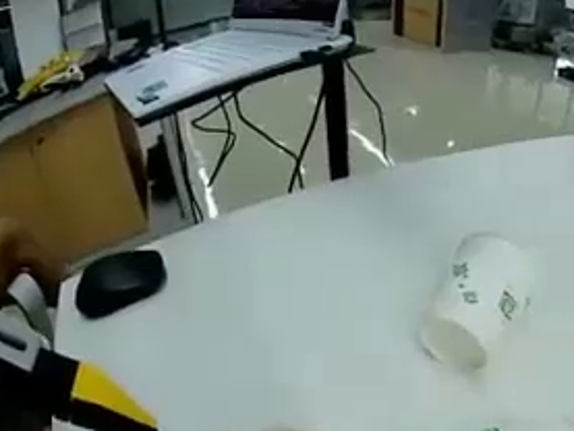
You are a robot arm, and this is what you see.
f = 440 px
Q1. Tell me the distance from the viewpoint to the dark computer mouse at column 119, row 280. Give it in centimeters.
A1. 40 cm

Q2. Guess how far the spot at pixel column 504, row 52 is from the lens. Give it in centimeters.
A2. 429 cm

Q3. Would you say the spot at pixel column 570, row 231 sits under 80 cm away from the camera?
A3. yes

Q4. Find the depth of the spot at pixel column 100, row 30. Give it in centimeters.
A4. 503 cm

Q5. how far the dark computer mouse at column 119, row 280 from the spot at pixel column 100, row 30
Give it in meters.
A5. 5.82 m

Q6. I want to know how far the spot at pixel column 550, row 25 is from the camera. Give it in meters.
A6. 4.03 m

